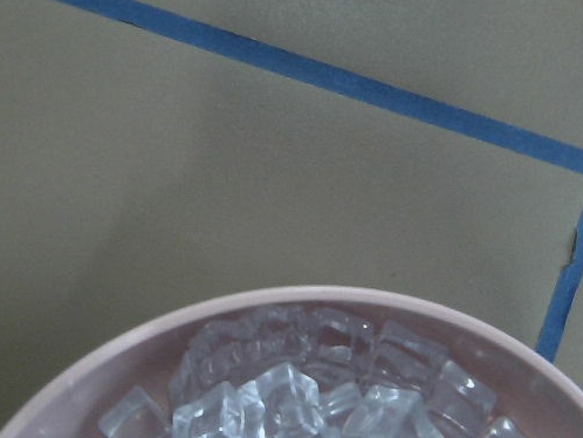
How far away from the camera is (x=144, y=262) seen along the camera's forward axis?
224 millimetres

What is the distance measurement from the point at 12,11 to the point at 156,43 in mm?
59

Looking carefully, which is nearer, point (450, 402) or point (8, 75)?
point (450, 402)

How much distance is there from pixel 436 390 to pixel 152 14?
0.180 meters

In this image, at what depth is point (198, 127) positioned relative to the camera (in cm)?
22.5

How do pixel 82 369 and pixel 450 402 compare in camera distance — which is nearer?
pixel 82 369

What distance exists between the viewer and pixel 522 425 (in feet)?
0.595

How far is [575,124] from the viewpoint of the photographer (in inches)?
9.54

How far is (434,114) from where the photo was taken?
235mm

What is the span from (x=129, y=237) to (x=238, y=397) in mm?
85

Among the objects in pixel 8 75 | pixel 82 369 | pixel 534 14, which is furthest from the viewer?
pixel 534 14

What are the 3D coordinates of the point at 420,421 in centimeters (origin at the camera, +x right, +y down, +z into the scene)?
(4.1, 6.5, 17.3)

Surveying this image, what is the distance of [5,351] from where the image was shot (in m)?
0.219

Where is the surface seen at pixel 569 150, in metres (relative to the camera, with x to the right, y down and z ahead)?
(0.120, -0.029, 0.242)

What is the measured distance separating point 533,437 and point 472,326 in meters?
0.070

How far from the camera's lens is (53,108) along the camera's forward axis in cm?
21.8

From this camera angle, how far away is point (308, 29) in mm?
228

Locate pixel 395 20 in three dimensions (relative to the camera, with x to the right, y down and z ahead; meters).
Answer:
(0.043, -0.083, 0.232)

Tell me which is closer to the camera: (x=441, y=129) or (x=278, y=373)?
(x=278, y=373)

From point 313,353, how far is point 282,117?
0.099 meters

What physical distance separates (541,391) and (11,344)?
19.8cm

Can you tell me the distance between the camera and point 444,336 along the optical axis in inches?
6.77

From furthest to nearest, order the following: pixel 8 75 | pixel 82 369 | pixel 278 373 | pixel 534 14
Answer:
pixel 534 14 → pixel 8 75 → pixel 278 373 → pixel 82 369
